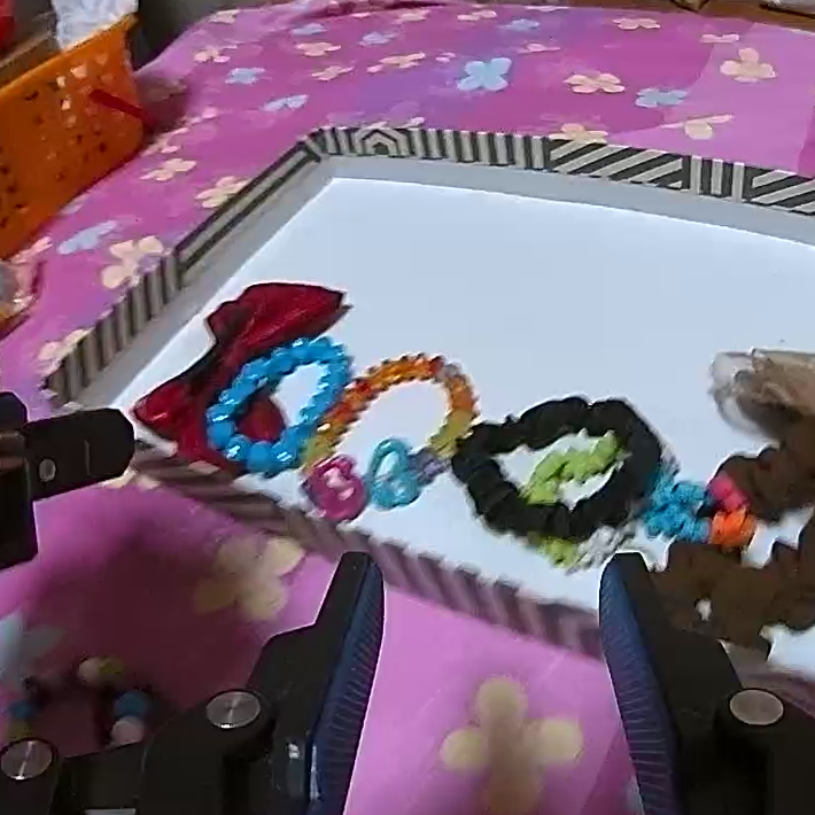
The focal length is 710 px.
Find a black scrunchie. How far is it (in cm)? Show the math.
Position in the image: (540, 427)
Opposite edges: (472, 502), (658, 439)
Size in the image = sqrt((658 - 472)^2 + (502 - 439)^2) = 196 px
True size: about 6.3 cm
Distance = focal length * true size / size in the image = 710 * 6.3 / 196 = 22.8 cm
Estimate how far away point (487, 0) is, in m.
0.75
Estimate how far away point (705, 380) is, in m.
0.26
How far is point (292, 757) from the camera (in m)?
0.07
